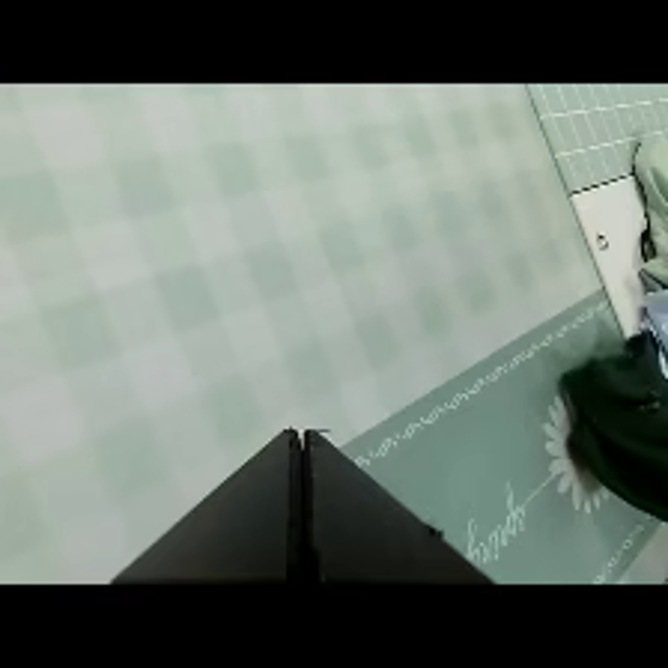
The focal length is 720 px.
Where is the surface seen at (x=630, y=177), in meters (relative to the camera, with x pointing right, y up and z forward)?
(0.421, 0.223, 0.946)

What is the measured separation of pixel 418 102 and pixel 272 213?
0.783ft

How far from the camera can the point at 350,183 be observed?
594mm

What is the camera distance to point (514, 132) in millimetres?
780

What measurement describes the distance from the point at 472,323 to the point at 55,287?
38.2 centimetres

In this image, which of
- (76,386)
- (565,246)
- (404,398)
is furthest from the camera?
(565,246)

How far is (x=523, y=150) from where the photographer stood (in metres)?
0.783

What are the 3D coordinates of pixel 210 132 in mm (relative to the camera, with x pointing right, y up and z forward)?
(-72, 153, 512)

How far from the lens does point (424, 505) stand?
560 millimetres

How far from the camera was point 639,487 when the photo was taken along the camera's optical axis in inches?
27.71

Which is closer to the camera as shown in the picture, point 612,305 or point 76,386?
point 76,386

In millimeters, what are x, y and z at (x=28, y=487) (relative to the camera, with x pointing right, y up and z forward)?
(-149, -75, 377)

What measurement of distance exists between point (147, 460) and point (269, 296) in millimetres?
151

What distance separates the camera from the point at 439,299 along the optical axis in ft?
2.074

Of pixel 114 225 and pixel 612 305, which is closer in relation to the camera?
pixel 114 225

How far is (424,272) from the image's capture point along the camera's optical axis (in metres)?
0.628

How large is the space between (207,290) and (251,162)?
0.115 m

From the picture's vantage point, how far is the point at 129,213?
0.455 metres

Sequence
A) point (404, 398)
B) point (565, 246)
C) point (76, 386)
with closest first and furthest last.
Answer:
point (76, 386)
point (404, 398)
point (565, 246)

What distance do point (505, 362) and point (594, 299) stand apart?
0.207 meters

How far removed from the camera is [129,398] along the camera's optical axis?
1.396ft

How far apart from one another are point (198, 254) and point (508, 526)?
35.5cm
